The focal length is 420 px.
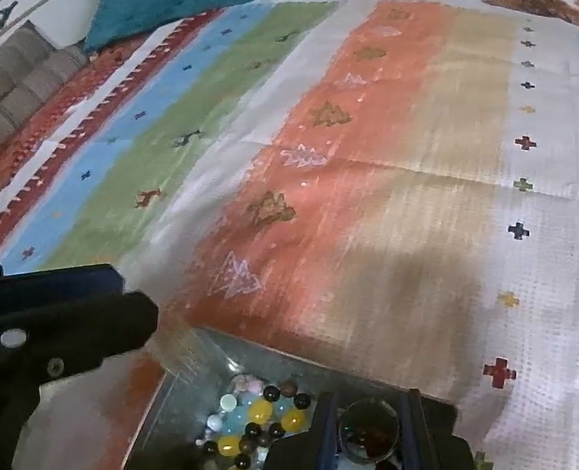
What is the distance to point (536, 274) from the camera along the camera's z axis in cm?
24.4

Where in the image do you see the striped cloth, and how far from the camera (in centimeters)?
[544,203], 28.0 centimeters

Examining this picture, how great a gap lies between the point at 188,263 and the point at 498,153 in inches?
10.74

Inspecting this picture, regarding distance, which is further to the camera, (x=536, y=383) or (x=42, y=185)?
(x=42, y=185)

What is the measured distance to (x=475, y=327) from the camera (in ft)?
0.76

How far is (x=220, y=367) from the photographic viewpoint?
8.88 inches

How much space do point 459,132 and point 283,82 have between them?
214 millimetres

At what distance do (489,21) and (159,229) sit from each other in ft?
1.70

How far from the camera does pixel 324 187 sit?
0.34 meters

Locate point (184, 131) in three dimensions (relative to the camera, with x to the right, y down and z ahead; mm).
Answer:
(-119, -117, 446)

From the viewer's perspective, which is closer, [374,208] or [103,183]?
[374,208]

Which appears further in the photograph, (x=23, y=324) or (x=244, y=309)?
(x=244, y=309)

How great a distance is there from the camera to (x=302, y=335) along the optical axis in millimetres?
257

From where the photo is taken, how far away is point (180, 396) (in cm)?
20.1

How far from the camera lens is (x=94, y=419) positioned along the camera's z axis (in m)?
0.24

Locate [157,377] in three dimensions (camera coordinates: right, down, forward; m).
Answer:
(-0.091, 0.089, 0.255)

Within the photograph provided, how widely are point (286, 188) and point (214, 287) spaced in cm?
10.5

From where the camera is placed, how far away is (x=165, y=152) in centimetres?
42.9
